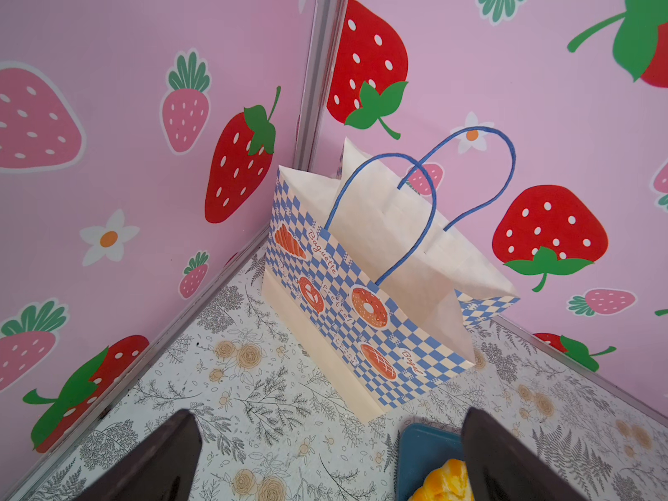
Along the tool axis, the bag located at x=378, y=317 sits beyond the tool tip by 16.4 centimetres.
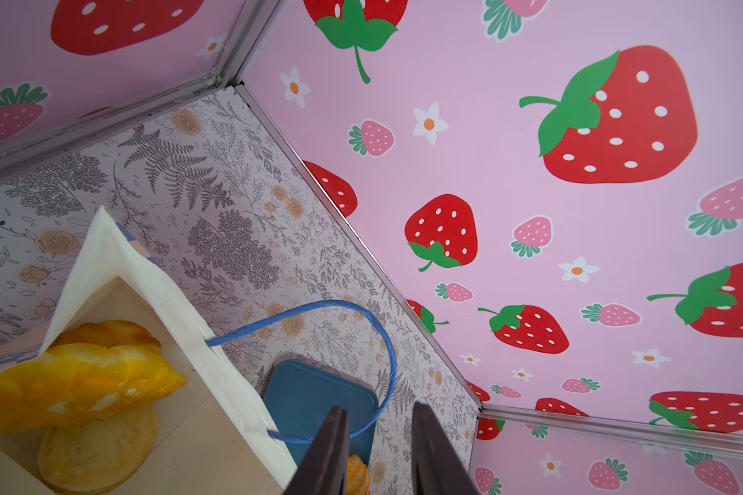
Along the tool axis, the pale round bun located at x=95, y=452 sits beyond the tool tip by 9.8 centimetres.
